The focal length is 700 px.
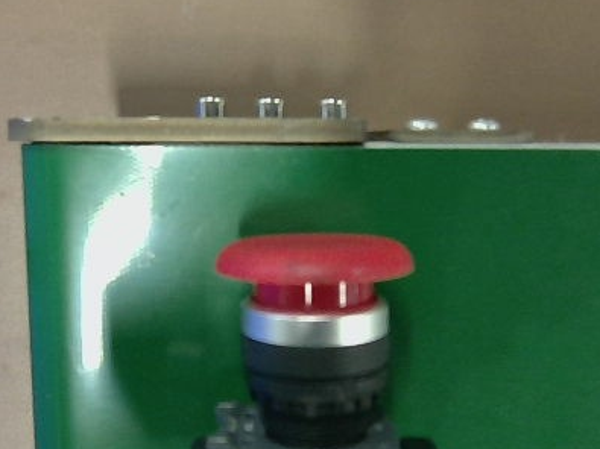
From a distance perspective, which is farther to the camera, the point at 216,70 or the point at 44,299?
the point at 216,70

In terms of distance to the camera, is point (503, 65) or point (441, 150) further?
point (503, 65)

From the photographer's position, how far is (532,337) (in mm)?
169

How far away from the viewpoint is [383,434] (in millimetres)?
143

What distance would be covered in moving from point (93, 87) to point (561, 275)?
147mm

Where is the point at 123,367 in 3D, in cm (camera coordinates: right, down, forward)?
(-4.1, 3.3, 16.2)

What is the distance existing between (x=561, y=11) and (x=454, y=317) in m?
0.12

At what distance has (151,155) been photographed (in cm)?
15.6

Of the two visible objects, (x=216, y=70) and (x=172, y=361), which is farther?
(x=216, y=70)

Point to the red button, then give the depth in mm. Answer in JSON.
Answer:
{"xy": [312, 311], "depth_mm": 131}

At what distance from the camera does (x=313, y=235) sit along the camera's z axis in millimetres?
153

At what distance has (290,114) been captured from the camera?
226mm

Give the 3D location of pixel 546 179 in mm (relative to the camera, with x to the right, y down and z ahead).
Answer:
(56, -10, 164)

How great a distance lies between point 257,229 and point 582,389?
8.7 cm

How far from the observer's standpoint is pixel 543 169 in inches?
6.43

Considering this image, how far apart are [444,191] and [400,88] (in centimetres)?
7.4

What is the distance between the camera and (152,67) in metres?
0.22

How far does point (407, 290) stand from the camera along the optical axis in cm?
16.5
